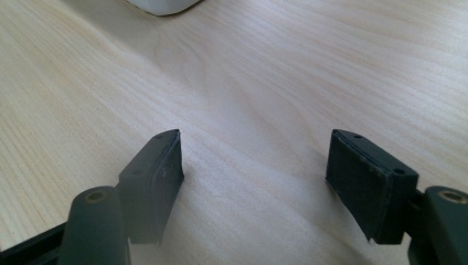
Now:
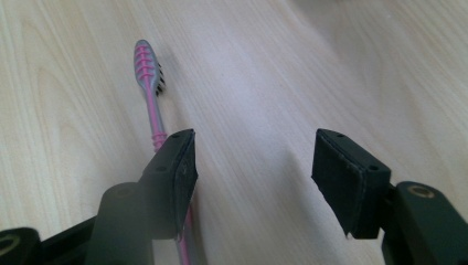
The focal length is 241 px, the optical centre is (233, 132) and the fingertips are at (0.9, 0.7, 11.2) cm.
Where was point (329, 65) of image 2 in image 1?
[150, 77]
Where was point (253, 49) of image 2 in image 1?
[67, 82]
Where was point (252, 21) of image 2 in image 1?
[68, 59]
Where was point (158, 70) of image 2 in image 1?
out of view
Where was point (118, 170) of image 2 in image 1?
out of view
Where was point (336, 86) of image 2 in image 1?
[158, 94]
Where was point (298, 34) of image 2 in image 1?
[117, 59]
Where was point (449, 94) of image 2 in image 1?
[271, 72]
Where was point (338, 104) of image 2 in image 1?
[162, 109]
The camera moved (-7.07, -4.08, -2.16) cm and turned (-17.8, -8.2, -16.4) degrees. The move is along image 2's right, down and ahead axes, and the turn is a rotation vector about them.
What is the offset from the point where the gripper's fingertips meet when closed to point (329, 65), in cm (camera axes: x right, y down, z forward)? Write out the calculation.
Same point in image 1: (150, 77)
Lens distortion: small
Corrected for the turn = (150, 77) rotated by (17.8, 8.2, 16.4) degrees = (210, -26)
Parallax in x = 210 - 329 = -119 px
Pixels from centre = 210 - 233 = -23 px
Depth = (focal length * move right - pixels from centre * move ahead) / parallax = (241 * (-7.07) - (-23) * (-2.16)) / (-119) = (-1703.87 - 49.68) / (-119) = -1753.55 / (-119) = 14.7 cm
Right of the camera = (x - centre x) * depth / focal length = (329 - 233) * 14.7 / 241 = 5.9 cm
Down from the camera = (y - centre y) * depth / focal length = (65 - 132) * 14.7 / 241 = -4.1 cm
Offset = (right, down, depth) - fingertips = (5.9, -4.1, 14.7) - (0.9, 0.7, 11.2) = (5.0, -4.8, 3.5) cm
Between the fingers? no
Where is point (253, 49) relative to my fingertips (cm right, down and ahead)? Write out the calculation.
Same point in image 1: (67, 82)
Lens distortion: small
Corrected for the turn = (67, 82) rotated by (17.8, 8.2, 16.4) degrees = (126, -41)
Parallax in x = 126 - 253 = -127 px
Pixels from centre = 126 - 233 = -107 px
Depth = (focal length * move right - pixels from centre * move ahead) / parallax = (241 * (-7.07) - (-107) * (-2.16)) / (-127) = (-1703.87 - 231.12) / (-127) = -1934.99 / (-127) = 15.2 cm
Right of the camera = (x - centre x) * depth / focal length = (253 - 233) * 15.2 / 241 = 1.3 cm
Down from the camera = (y - centre y) * depth / focal length = (49 - 132) * 15.2 / 241 = -5.2 cm
Offset = (right, down, depth) - fingertips = (1.3, -5.2, 15.2) - (0.9, 0.7, 11.2) = (0.4, -5.9, 4.0) cm
Between the fingers? no
